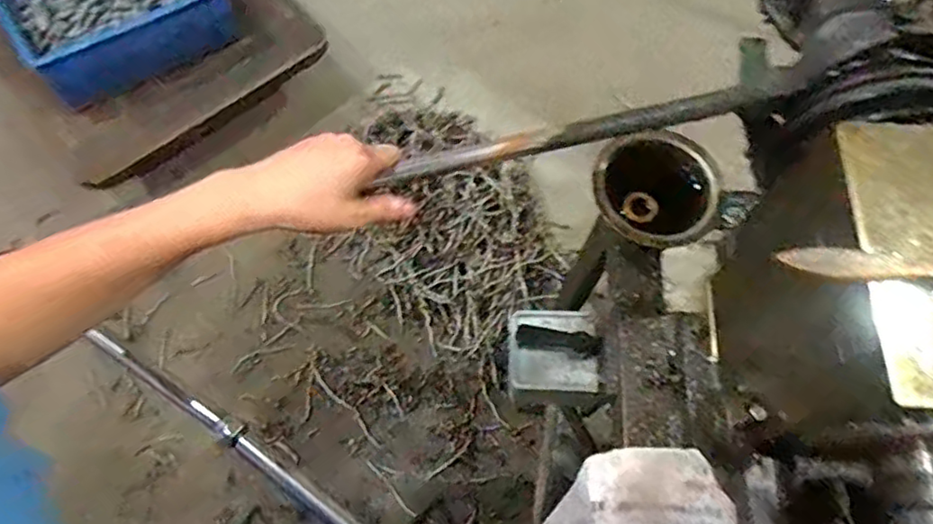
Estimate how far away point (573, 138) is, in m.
0.468
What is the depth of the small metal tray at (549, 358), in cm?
68.3
